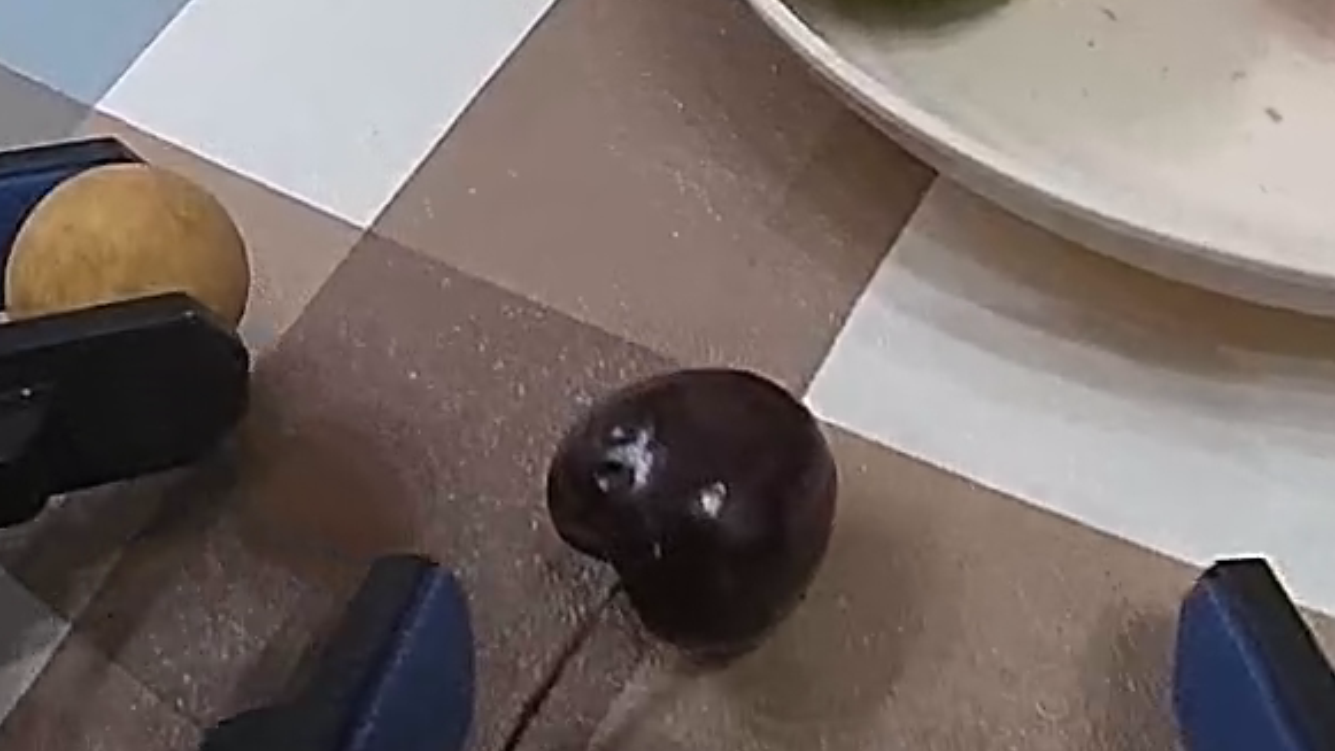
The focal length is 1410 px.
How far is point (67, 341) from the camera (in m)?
0.120
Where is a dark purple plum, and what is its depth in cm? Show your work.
Location: (695, 508)
Edge pixels: (609, 392), (801, 600)
Size in pixels = sqrt((801 - 609)^2 + (600 - 392)^2) = 283 px
Physical size ≈ 2.6 cm
Depth = focal length * physical size / size in pixels = 1410 * 2.6 / 283 = 13.0 cm
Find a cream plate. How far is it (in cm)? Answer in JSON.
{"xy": [1212, 260], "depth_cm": 12.7}
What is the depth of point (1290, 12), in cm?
17.2
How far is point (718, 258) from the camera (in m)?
0.167
